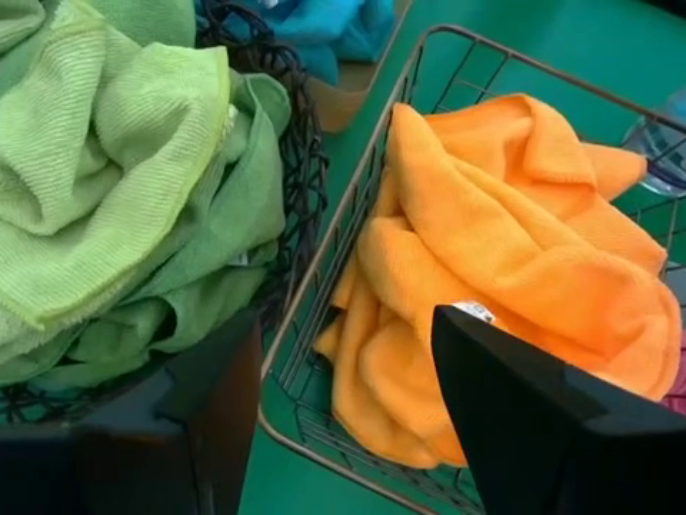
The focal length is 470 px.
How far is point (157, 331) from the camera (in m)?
0.266
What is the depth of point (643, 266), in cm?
27.1
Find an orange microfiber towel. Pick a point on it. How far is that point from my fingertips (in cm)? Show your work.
Where the fingertips would meet: at (344, 335), depth ≈ 10.9 cm
Orange microfiber towel: at (496, 231), depth ≈ 28.1 cm
Ahead = object depth − fingertip depth = 28.1 − 10.9 = 17.2 cm
Right of the fingertips ≈ 10.9 cm
Down from the fingertips ≈ -3.4 cm
Distance = √(ahead² + right² + down²) = √(17.2² + 10.9² + (-3.4)²) = 20.6 cm
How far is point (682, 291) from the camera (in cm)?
34.9
